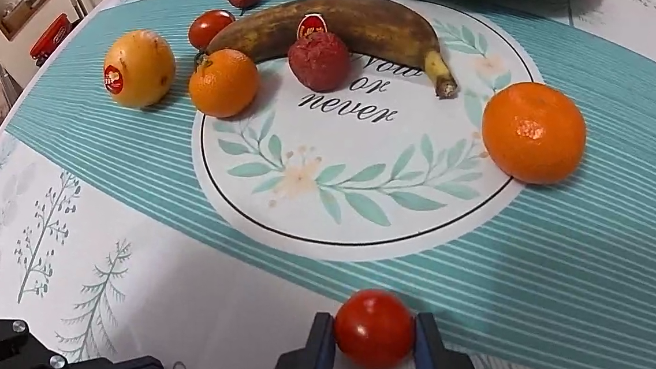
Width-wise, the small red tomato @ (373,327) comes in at 2.7 centimetres.
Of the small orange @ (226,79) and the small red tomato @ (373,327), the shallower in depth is the small red tomato.
